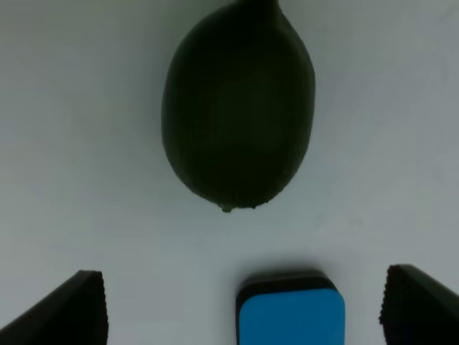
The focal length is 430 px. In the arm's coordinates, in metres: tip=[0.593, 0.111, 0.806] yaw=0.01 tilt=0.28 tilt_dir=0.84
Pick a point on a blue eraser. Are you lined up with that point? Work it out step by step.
Blue eraser: pixel (298, 309)
Spot straight below the gripper: (208, 208)
Gap right in the picture ≈ 0.041 m
Gap up in the picture ≈ -0.051 m
Picture right, in the arm's axes = (cos(yaw), sin(yaw)) = (cos(0.01), sin(0.01)) = (1.000, 0.010)
Picture up, in the arm's axes = (-sin(yaw), cos(yaw)) = (-0.010, 1.000)
Move = gap right × picture right + gap up × picture up = 0.041 × (1.000, 0.010) + (-0.051) × (-0.010, 1.000) = (0.042, -0.051) m
New position = tip + move = (0.593, 0.111) + (0.042, -0.051) = (0.635, 0.060) m
Distance to move = √(0.042² + (-0.051)²) = 0.066 m
Lined up (within 0.02 m)? 0.066 ≥ 0.02, so no
